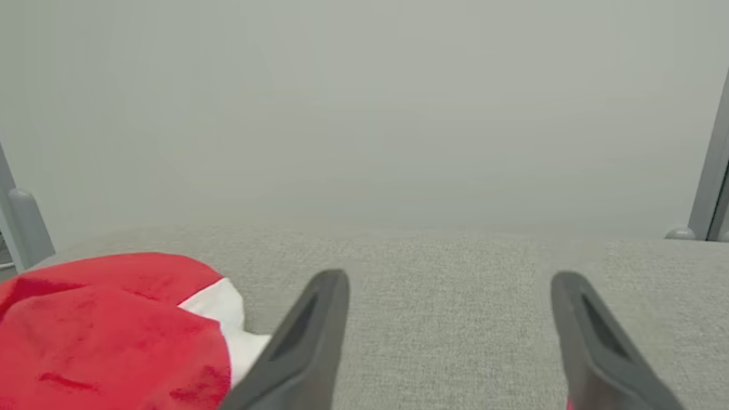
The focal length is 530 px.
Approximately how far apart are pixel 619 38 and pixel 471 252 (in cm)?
36.8

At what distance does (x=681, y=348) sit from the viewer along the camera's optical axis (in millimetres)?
248

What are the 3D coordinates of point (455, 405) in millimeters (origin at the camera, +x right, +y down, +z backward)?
(41, 92, -233)

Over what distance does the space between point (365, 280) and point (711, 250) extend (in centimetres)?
25.6

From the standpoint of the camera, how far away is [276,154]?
74.7cm

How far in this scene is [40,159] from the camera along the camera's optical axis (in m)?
0.852

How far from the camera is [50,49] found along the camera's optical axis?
2.521ft

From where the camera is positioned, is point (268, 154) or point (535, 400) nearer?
point (535, 400)

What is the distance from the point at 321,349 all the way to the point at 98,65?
0.774m

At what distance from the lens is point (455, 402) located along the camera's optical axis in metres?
0.234

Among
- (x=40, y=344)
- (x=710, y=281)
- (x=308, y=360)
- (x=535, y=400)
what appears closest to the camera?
(x=308, y=360)

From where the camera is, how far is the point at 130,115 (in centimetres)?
78.1

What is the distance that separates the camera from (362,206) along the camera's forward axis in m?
0.745

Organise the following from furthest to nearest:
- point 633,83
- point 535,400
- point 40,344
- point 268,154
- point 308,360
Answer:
1. point 268,154
2. point 633,83
3. point 40,344
4. point 535,400
5. point 308,360

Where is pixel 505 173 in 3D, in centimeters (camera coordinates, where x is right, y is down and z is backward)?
(18.2, -4.0, -67.1)

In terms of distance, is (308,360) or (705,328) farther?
(705,328)

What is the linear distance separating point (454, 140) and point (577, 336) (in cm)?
60.4

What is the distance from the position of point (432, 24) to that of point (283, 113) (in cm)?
22.1

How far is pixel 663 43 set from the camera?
0.561 meters

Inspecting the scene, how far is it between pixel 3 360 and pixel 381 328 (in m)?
0.174

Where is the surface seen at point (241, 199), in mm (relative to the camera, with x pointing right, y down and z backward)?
(-168, -4, -790)

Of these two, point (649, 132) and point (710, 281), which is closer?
point (710, 281)

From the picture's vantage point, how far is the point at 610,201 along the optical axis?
2.123ft
